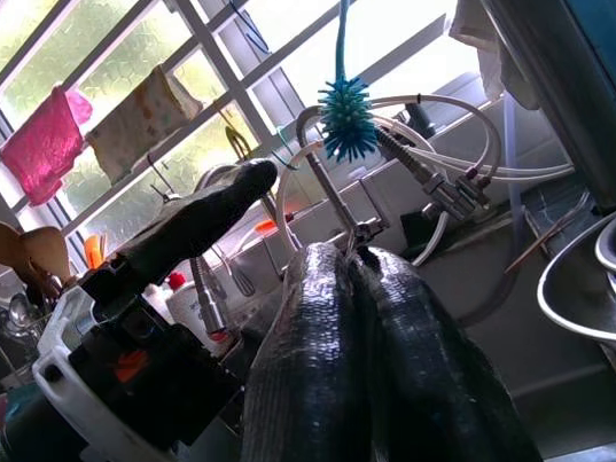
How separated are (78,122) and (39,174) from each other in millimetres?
149

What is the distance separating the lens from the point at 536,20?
13.73 inches

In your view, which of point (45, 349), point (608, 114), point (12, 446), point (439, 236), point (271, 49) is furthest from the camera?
point (271, 49)

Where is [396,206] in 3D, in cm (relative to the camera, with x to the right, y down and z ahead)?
(12.5, -3.4, 65.0)

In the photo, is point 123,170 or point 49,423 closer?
point 49,423

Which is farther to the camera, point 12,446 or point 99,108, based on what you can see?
point 99,108

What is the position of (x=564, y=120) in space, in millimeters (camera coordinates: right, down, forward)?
(206, -88, 367)

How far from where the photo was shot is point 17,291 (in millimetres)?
785

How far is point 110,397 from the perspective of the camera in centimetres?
14.8

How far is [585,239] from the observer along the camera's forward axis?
29.2cm

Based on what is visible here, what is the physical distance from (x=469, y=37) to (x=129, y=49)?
23.79 inches

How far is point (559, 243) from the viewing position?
1.289ft

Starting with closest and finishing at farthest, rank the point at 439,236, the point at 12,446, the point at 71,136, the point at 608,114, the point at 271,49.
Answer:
1. the point at 12,446
2. the point at 608,114
3. the point at 439,236
4. the point at 271,49
5. the point at 71,136

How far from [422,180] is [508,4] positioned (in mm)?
174

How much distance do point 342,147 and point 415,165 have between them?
0.259ft

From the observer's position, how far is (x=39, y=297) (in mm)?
783

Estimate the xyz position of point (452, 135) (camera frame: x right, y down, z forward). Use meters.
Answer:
(0.191, -0.126, 0.608)

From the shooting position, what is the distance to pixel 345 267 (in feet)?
0.283

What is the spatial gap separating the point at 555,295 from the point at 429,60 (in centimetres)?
47.0

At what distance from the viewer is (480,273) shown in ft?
1.932

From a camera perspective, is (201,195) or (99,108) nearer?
(201,195)

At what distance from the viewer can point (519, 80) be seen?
0.444 m
